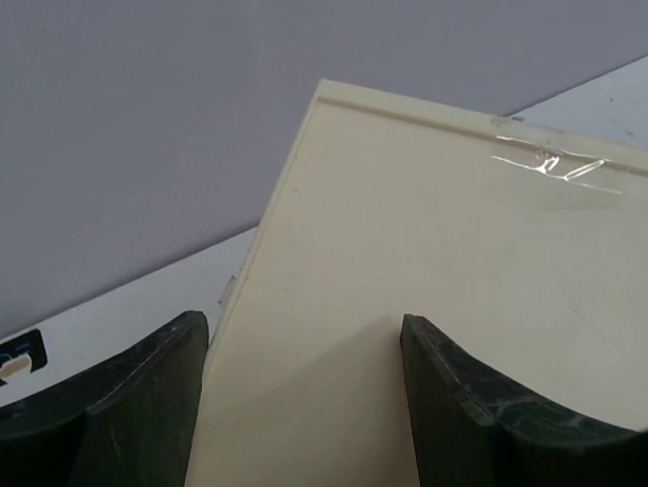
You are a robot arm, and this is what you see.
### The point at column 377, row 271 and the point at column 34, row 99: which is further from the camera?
the point at column 34, row 99

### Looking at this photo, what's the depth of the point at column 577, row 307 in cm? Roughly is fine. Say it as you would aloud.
fifteen centimetres

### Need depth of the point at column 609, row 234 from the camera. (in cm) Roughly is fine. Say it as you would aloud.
sixteen centimetres

